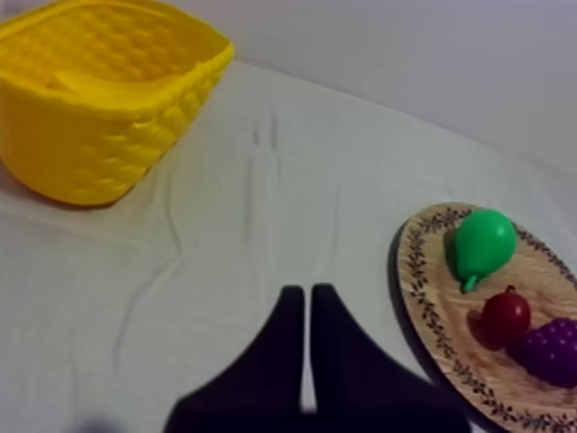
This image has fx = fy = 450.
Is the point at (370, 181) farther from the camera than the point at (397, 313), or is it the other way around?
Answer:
The point at (370, 181)
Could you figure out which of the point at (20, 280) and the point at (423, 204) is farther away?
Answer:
The point at (423, 204)
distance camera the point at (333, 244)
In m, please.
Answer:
~0.436 m
